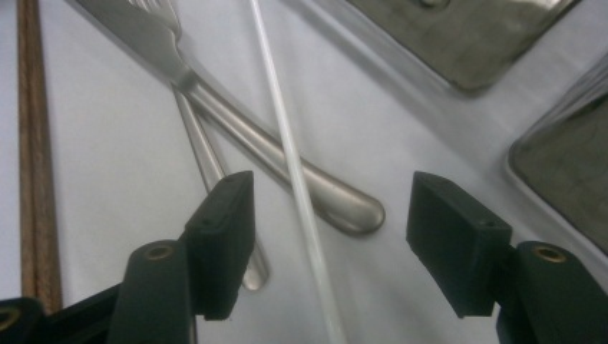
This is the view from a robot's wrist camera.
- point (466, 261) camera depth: 0.07m.
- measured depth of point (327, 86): 0.16m.
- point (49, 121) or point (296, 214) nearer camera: Point (296, 214).
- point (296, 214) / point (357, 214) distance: 0.03m.
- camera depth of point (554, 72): 0.15m.
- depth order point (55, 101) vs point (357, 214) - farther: Point (55, 101).
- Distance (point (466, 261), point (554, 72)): 0.13m.
